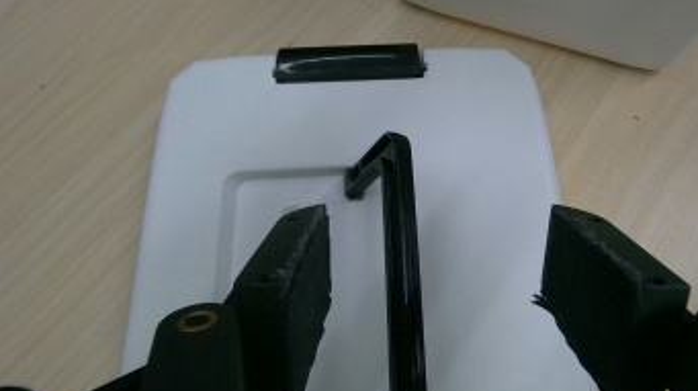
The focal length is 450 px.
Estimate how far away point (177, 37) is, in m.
0.246
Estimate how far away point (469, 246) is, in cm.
18.1
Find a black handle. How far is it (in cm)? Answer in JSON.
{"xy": [402, 293], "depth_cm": 12.8}
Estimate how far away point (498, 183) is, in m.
0.189
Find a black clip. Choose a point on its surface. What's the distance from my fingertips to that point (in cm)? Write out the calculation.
Where the fingertips would meet: at (437, 238), depth ≈ 11.4 cm
Black clip: at (349, 62), depth ≈ 20.4 cm
Forward = object depth − fingertip depth = 20.4 − 11.4 = 9.0 cm
Right of the fingertips ≈ -3.3 cm
Down from the fingertips ≈ -7.5 cm
Distance = √(forward² + right² + down²) = √(9.0² + (-3.3)² + (-7.5)²) = 12.2 cm
